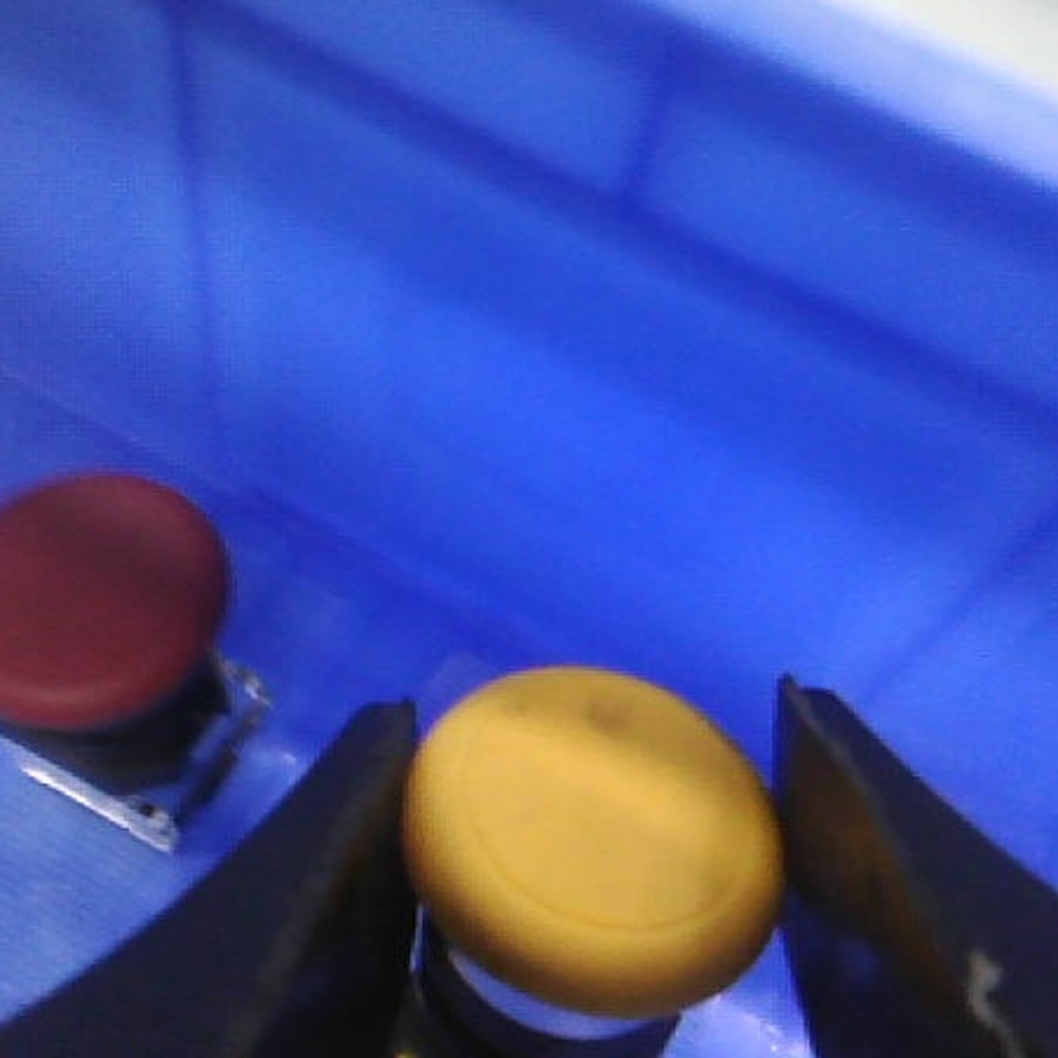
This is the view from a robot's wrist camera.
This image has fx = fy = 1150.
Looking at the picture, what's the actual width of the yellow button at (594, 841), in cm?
3.4 centimetres.

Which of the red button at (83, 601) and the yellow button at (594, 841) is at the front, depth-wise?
The yellow button.

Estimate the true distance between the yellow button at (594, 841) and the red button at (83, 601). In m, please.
0.092 metres.

